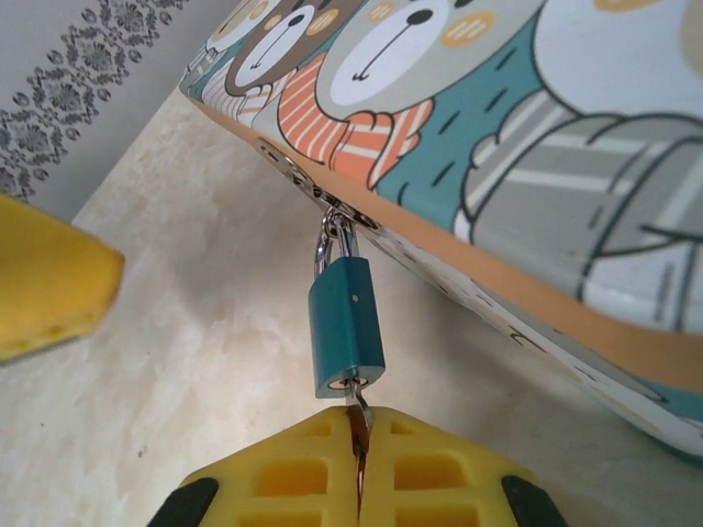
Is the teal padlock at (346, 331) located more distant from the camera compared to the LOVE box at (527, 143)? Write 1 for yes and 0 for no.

1

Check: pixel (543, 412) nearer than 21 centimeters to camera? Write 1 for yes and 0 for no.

1

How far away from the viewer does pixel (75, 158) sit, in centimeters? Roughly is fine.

It's about 51 centimeters away.

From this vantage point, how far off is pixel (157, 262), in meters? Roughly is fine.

Somewhere near 0.27 meters.

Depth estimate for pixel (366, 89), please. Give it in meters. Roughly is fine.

The depth is 0.07 meters.

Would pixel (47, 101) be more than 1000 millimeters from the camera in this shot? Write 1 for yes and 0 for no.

0

